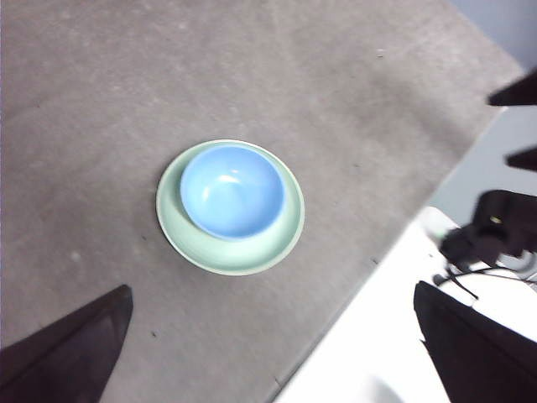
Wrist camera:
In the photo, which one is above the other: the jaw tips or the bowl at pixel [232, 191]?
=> the bowl at pixel [232, 191]
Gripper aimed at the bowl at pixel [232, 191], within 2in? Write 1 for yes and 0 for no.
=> 0
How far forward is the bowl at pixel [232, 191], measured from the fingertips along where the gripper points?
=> 40.4cm
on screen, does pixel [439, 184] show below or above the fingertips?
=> above
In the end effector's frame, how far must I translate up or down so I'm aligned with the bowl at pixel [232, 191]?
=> down by 10.3cm
